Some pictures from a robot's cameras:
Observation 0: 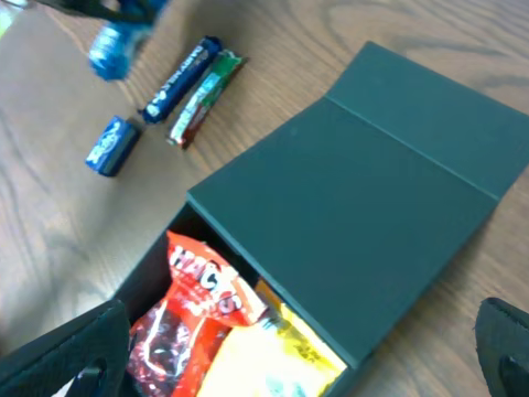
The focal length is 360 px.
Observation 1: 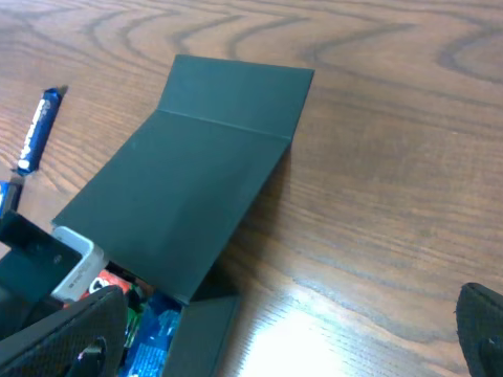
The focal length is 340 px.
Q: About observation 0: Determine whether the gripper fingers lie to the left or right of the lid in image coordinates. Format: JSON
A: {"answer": "left"}
